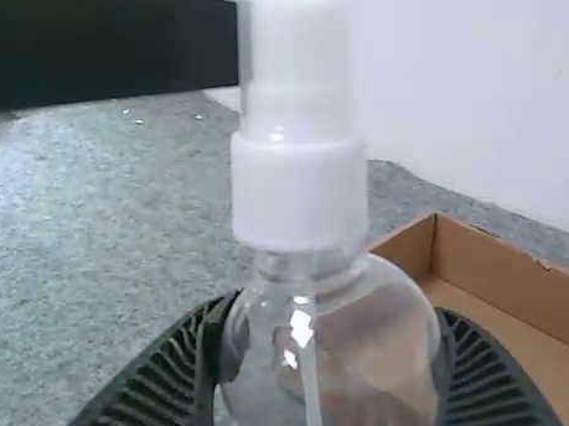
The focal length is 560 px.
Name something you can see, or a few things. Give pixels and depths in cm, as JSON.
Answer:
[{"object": "bottle", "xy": [326, 367], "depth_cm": 10.1}]

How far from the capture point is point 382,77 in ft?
1.803

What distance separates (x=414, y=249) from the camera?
0.385m

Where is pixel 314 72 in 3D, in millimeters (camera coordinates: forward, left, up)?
(89, -5, 23)

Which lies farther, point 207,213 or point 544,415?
point 207,213

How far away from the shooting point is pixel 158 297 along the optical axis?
0.380m

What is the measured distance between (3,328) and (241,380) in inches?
11.49

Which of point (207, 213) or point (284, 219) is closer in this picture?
point (284, 219)

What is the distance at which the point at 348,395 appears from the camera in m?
0.101

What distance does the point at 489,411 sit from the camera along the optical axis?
0.089 meters

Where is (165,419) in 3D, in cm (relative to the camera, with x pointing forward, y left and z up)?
(9.3, 1.9, -3.3)

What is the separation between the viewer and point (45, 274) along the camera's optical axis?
399 millimetres

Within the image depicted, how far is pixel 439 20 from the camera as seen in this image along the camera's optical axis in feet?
1.600

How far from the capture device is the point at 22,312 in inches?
14.28

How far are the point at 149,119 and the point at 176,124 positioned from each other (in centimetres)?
3.4

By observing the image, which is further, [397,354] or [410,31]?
[410,31]

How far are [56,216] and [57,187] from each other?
1.89 inches

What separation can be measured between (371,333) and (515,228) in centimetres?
39.2
